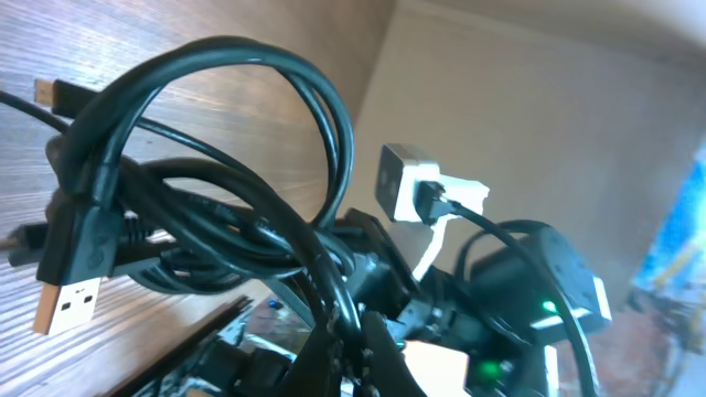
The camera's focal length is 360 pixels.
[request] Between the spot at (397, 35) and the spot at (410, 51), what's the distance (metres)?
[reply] 0.055 m or so.
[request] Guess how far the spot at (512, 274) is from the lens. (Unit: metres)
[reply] 0.227 m.
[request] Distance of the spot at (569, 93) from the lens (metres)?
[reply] The depth is 0.856 m.
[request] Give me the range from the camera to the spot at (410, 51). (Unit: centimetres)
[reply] That's 93.3 cm.
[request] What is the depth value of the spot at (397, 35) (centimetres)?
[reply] Roughly 93.9 cm from the viewpoint.
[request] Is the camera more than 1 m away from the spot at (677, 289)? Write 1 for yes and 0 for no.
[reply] 1
